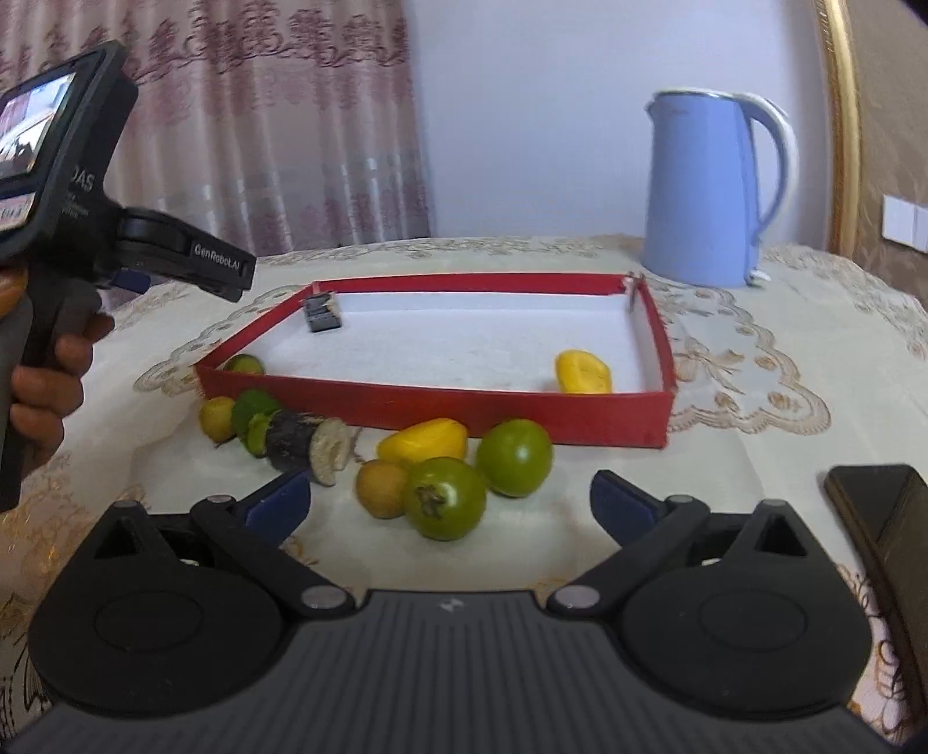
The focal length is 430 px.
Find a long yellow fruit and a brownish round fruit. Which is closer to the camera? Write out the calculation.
Long yellow fruit: pixel (424, 444), depth ≈ 19.9 cm
Brownish round fruit: pixel (380, 488), depth ≈ 17.9 cm
Compare the depths: 17.9 < 19.9
Answer: brownish round fruit
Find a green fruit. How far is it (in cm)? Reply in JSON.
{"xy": [244, 364], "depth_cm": 27.8}
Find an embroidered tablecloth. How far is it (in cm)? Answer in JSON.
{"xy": [754, 377], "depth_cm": 25.1}
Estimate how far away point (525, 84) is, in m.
1.048
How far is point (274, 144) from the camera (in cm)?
96.1
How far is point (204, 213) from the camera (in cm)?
89.2
